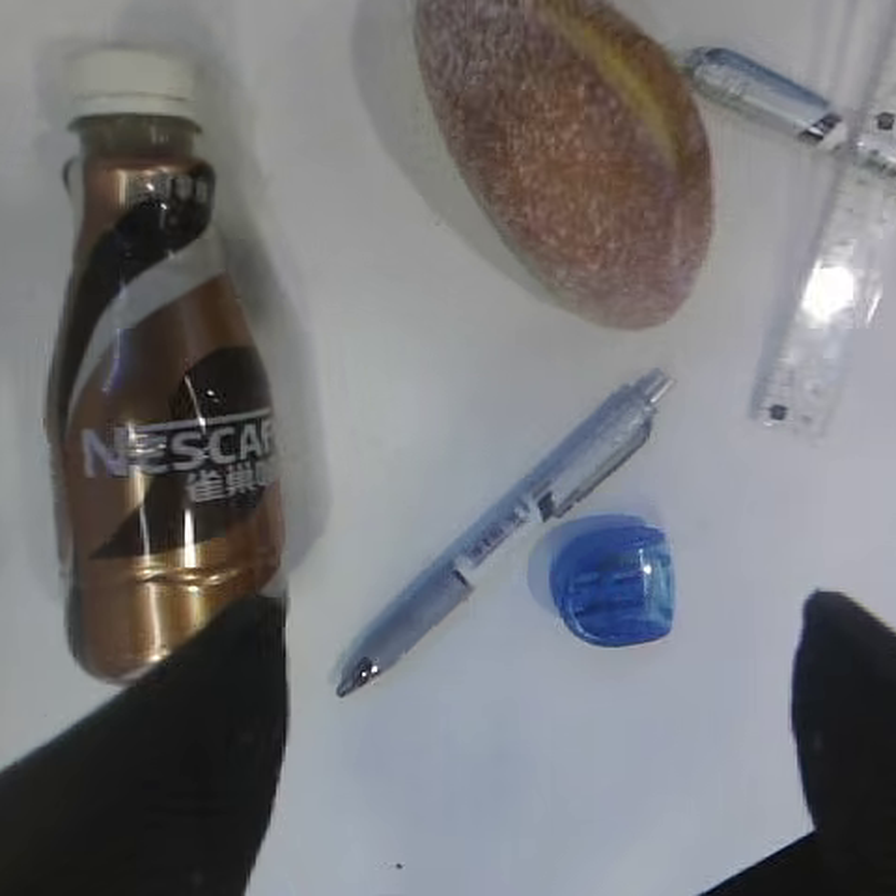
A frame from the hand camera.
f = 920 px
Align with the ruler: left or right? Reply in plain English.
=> Looks like right.
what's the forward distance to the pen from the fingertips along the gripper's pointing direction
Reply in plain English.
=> Estimated 15.8 centimetres.
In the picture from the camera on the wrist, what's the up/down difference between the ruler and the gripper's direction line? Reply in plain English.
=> Looks like 2.3 centimetres up.
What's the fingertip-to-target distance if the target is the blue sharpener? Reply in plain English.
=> Around 17.5 centimetres, I'd say.
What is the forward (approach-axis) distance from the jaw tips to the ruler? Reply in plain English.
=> That'd be 20.4 centimetres.
